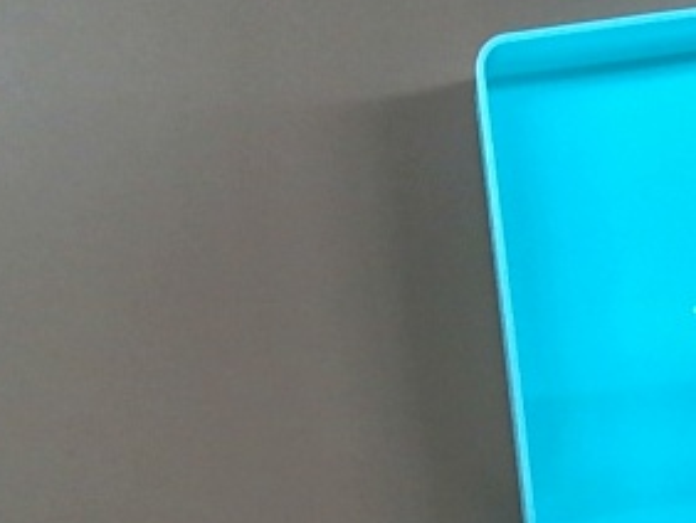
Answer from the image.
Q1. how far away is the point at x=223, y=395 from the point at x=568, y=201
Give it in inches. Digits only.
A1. 9.1

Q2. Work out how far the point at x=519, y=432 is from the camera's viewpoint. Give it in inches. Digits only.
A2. 18.6

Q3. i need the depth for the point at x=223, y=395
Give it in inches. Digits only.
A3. 22.1

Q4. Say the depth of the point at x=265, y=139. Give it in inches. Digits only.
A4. 21.5

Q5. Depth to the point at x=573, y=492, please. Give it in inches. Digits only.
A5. 22.2

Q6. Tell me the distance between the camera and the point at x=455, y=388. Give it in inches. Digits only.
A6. 22.0

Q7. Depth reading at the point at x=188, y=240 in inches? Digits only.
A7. 21.8

